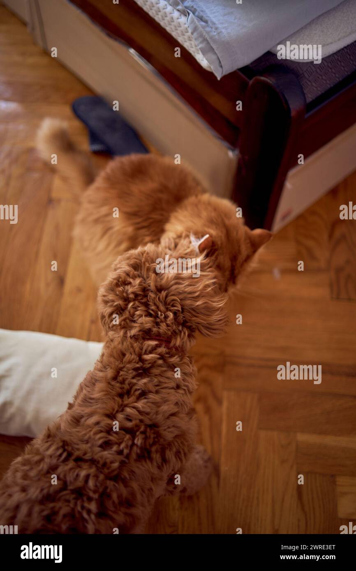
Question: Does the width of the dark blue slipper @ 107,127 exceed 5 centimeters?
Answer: Yes.

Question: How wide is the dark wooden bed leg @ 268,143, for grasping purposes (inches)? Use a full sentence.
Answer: To fit around the dark wooden bed leg @ 268,143, the fingers should spread 3.9 inches.

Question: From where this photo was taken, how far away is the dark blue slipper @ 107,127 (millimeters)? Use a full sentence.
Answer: The estimated depth of the dark blue slipper @ 107,127 from the camera is 1403 millimeters.

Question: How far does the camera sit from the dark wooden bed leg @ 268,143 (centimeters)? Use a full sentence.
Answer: The depth of the dark wooden bed leg @ 268,143 is 104.1 centimeters.

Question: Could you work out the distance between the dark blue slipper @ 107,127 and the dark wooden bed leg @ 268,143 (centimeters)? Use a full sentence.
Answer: The actual distance between the dark blue slipper @ 107,127 and the dark wooden bed leg @ 268,143 is close to 50.1 centimeters.

